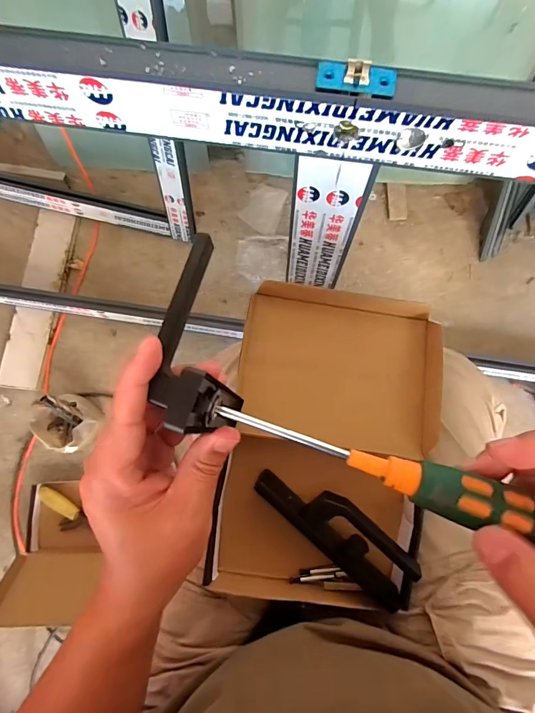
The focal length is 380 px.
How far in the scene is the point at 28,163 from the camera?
1.143 meters

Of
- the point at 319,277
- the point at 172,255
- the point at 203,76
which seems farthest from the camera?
the point at 172,255

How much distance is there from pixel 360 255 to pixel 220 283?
0.367 meters

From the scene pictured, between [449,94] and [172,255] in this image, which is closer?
[449,94]

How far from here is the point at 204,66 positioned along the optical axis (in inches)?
11.41

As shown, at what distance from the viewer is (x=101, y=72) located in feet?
0.966

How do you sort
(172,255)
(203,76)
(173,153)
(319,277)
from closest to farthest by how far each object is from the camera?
(203,76) < (319,277) < (173,153) < (172,255)

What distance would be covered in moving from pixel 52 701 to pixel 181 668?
0.521 ft

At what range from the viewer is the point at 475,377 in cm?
42.9

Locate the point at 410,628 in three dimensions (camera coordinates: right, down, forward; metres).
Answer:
(0.144, 0.274, 0.385)

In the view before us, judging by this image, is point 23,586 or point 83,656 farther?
point 23,586

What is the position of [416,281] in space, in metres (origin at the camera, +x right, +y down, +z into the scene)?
(0.379, -0.191, 0.974)

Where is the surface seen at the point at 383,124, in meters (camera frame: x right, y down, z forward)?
(0.089, -0.178, 0.293)

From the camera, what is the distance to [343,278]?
0.954 meters

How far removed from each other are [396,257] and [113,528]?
95.1 cm

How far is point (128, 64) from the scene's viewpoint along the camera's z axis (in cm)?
29.1

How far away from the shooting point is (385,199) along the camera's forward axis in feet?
3.403

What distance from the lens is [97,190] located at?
3.518ft

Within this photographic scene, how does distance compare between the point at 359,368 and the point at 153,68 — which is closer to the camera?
the point at 153,68

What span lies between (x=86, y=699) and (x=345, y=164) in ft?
1.490

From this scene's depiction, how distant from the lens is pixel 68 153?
1021mm

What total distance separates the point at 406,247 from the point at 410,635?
87.5 centimetres

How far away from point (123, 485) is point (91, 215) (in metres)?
0.977
